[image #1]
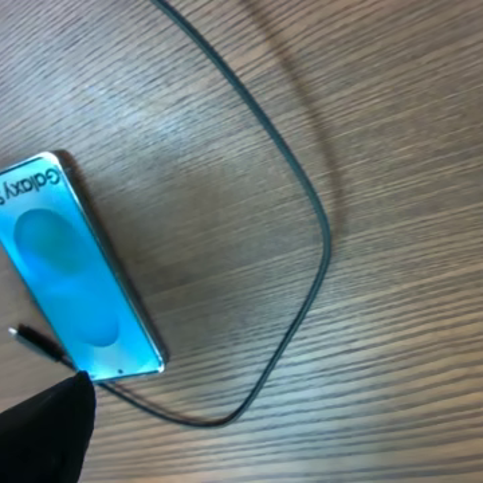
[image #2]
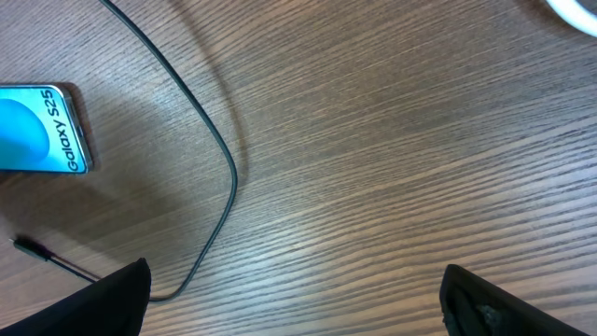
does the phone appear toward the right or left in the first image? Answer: Left
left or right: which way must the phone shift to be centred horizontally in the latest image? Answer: Right
